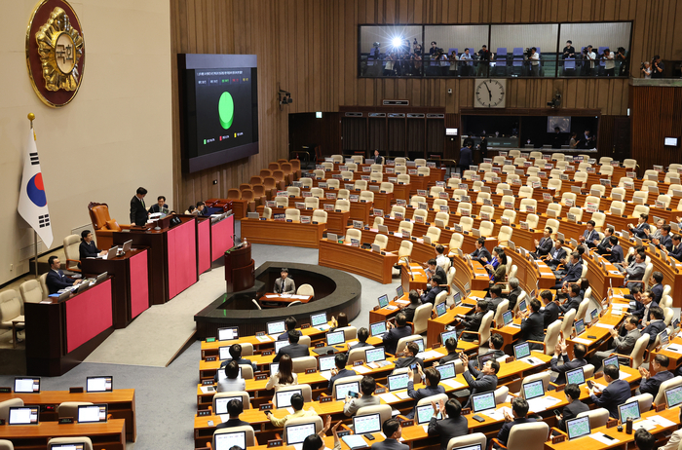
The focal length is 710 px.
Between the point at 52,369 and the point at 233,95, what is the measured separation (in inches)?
507

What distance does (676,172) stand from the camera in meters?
20.4

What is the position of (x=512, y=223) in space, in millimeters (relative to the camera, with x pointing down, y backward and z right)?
(-35, -16797, 4093)

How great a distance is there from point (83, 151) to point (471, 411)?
10534 millimetres

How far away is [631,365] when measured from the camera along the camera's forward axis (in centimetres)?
933

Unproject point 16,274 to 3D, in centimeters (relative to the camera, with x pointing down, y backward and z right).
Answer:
(91, -1305, -601)

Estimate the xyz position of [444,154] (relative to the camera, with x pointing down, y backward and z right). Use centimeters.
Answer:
(-280, -2798, 411)

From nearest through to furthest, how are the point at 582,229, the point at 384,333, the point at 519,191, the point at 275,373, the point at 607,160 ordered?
the point at 275,373
the point at 384,333
the point at 582,229
the point at 519,191
the point at 607,160

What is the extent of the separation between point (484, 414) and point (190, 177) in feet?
45.2

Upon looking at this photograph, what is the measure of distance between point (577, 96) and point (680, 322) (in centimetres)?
1701

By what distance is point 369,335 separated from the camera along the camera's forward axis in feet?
35.2

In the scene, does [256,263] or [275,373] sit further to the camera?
[256,263]

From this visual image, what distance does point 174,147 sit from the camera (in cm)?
1880

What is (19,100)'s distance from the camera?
1292 centimetres

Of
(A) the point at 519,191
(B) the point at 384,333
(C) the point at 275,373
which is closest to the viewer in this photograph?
(C) the point at 275,373

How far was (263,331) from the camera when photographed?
11.5 meters

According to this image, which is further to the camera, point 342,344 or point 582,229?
point 582,229

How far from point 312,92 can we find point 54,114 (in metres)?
14.7

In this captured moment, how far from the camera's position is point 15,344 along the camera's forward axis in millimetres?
10562

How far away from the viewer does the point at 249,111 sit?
22828 millimetres

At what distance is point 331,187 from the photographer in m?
21.2

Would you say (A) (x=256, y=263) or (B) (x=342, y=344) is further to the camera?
(A) (x=256, y=263)

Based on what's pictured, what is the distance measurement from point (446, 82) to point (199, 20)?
11.1 metres
